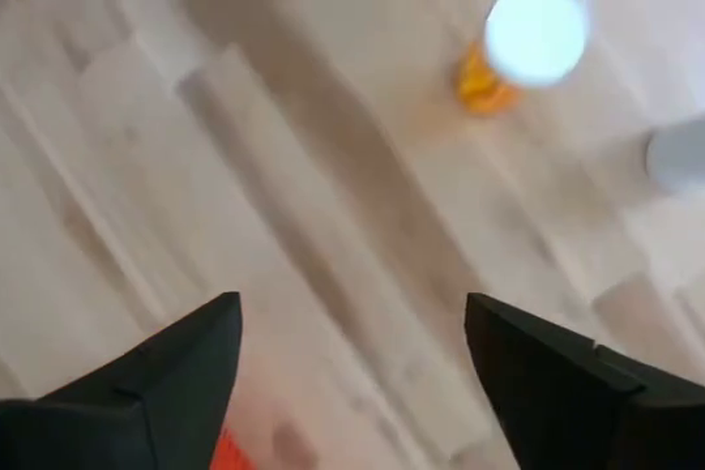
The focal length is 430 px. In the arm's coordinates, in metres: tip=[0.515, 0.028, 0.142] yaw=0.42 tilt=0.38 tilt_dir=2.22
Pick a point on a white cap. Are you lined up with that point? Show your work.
White cap: pixel (537, 28)
Spot straight below the gripper: (357, 271)
Offset right in the picture: about 0.077 m
Offset up in the picture: about 0.111 m
Picture right, in the arm's axes = (cos(yaw), sin(yaw)) = (cos(0.42), sin(0.42)) = (0.913, 0.408)
Picture up, in the arm's axes = (-sin(yaw), cos(yaw)) = (-0.408, 0.913)
Move = offset right * picture right + offset up * picture up = 0.077 * (0.913, 0.408) + 0.111 * (-0.408, 0.913) = (0.025, 0.133) m
Target = tip + move = (0.515, 0.028) + (0.025, 0.133) = (0.540, 0.161) m
Length of the move = sqrt(0.025^2 + 0.133^2) = 0.135 m
Lined up (within 0.02 m)? 0.135 >= 0.02, so no
